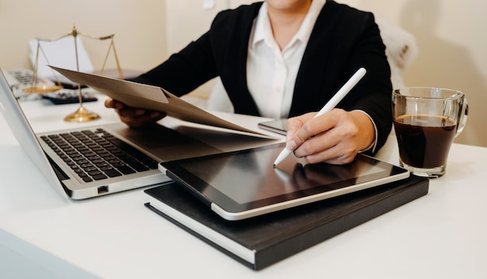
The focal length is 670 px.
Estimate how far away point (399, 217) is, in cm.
70.1
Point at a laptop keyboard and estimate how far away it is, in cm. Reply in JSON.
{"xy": [98, 155], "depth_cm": 86.1}
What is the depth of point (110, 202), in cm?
73.6
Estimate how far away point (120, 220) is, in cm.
69.2
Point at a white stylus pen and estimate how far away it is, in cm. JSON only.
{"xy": [329, 106], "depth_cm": 79.3}
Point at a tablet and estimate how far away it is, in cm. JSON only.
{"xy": [268, 183], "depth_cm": 70.7}
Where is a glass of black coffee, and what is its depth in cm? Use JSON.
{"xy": [427, 127], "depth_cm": 78.5}
